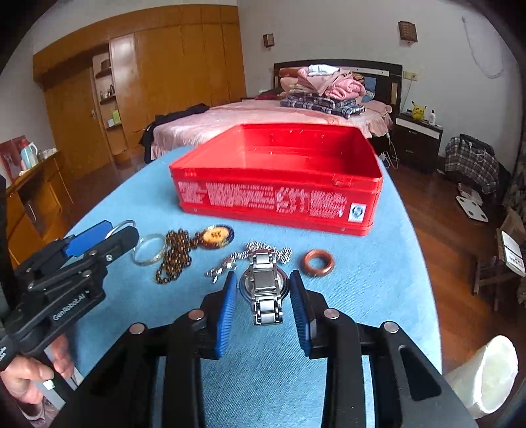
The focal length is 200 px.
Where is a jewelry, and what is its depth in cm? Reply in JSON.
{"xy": [322, 254], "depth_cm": 18.0}
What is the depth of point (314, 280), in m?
0.166
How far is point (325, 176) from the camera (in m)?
0.171
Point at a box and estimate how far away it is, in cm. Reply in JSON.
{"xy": [318, 177], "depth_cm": 17.4}
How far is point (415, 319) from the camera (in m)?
0.117
